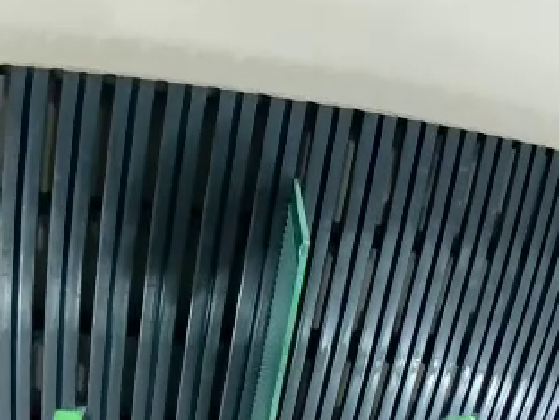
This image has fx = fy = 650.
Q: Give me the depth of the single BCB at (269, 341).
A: Approximately 0.218 meters.
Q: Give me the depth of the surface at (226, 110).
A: Approximately 0.198 meters.
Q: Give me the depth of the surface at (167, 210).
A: Approximately 0.203 meters.
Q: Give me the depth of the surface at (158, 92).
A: Approximately 0.196 meters.
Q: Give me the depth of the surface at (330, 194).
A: Approximately 0.215 meters.
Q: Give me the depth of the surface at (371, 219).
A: Approximately 0.221 meters.
